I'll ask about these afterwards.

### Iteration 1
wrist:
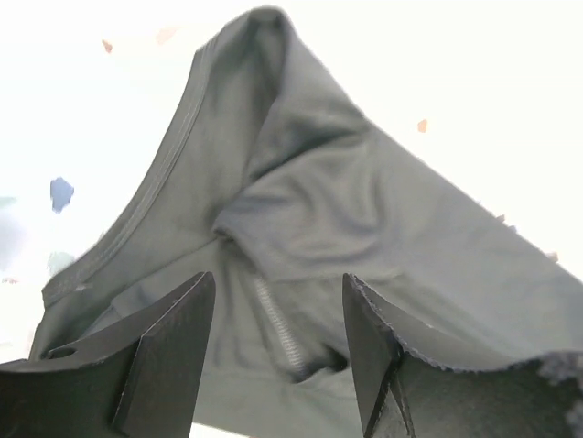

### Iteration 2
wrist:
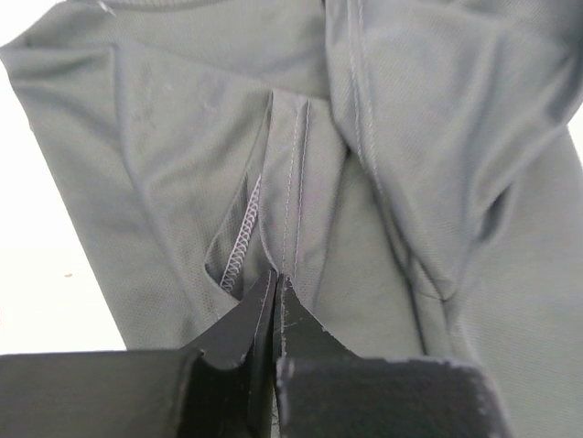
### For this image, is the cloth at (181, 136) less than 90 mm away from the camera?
no

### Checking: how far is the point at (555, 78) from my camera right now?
168 mm

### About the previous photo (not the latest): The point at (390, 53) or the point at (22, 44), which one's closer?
the point at (22, 44)

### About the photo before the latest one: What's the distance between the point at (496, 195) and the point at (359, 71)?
181 mm

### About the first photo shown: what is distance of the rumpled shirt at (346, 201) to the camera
275 mm

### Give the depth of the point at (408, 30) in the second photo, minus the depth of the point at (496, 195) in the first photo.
-173 mm

